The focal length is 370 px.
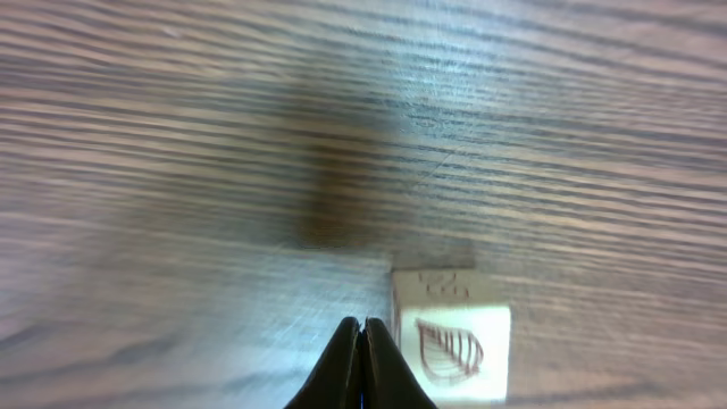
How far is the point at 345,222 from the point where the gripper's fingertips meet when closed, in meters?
0.04

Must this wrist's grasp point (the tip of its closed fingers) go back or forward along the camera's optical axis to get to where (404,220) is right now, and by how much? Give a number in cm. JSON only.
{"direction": "forward", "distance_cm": 3.0}

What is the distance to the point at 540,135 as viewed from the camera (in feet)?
0.39

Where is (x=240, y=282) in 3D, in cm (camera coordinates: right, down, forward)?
(-4.2, 2.8, 12.8)

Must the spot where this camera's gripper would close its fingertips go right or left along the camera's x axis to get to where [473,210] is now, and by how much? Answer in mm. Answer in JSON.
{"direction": "right", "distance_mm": 38}

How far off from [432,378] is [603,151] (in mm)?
92

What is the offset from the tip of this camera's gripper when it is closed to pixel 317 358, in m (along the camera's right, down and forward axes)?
(-0.015, 0.021, 0.038)

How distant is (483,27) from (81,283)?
159 mm

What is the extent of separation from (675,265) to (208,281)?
0.16 m

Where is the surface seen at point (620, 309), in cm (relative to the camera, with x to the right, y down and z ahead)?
(9.4, 3.8, 13.1)

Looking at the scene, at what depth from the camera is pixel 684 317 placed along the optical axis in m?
0.13

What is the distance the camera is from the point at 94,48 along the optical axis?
0.372 ft

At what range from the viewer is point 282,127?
0.388 feet

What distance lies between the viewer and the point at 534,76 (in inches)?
4.59

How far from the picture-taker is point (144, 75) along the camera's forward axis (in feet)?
0.38

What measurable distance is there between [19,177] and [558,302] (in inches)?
7.41

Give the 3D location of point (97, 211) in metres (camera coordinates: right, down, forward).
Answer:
(-0.088, 0.003, 0.122)

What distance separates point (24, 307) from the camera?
0.421 feet

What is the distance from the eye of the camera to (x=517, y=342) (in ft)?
0.44

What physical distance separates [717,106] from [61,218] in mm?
220

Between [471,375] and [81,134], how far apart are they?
0.461ft

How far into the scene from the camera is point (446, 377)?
0.10 m
